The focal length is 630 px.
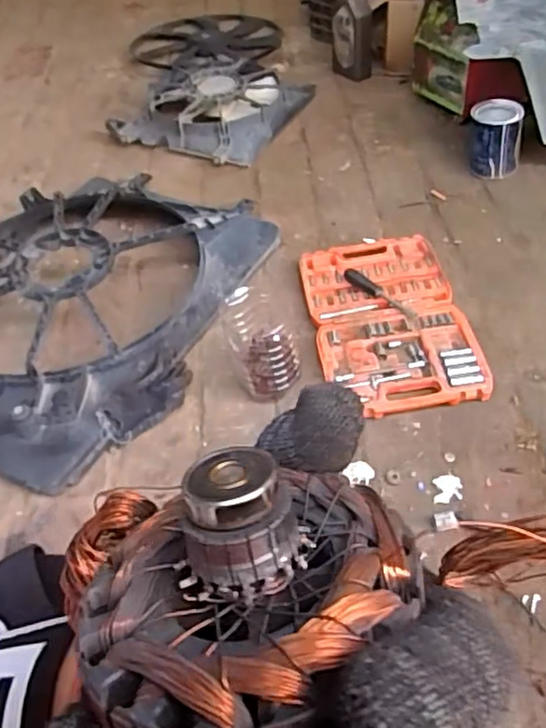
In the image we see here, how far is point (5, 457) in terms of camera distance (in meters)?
0.948

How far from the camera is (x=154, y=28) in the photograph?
2.005 metres

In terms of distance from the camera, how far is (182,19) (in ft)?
6.655

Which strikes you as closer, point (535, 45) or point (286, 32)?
point (535, 45)

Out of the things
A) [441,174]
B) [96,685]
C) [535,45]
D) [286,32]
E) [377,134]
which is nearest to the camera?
[96,685]

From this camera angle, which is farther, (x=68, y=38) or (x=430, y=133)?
(x=68, y=38)

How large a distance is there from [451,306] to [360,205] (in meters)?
0.363

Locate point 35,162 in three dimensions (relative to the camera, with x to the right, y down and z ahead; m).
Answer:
(-0.547, -0.477, 1.514)

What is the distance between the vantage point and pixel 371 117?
1489 mm

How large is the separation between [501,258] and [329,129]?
1.923 ft

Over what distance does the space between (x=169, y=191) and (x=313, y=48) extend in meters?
0.792

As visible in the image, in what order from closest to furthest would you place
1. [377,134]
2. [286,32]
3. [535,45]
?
[535,45], [377,134], [286,32]

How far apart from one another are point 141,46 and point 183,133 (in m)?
0.654

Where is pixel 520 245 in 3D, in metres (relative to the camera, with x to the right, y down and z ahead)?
(0.472, -0.227, 1.140)

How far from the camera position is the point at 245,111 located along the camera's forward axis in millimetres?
1447

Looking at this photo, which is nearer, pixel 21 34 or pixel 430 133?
pixel 430 133

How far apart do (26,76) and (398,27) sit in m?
1.089

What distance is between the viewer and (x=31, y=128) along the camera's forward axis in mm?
1704

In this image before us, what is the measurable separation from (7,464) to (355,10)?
4.283 feet

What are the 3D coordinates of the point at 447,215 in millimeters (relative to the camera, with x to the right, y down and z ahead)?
(357, -305, 1229)

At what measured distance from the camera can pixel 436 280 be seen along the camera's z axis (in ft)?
3.532

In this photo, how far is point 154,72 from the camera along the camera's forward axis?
1739 millimetres

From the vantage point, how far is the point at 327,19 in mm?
1792
